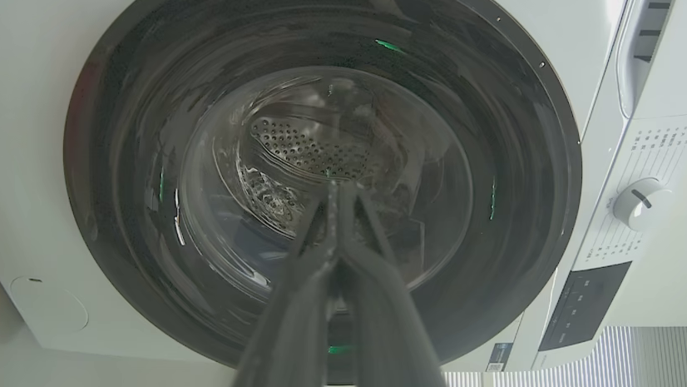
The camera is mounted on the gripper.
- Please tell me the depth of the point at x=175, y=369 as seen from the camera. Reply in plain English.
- Close to 43.3 in.
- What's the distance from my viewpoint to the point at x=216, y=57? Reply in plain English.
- Looks like 13.4 in.
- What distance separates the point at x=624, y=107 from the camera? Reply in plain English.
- It's roughly 14.7 in from the lens.
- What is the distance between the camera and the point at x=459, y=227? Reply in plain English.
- The depth is 17.2 in.
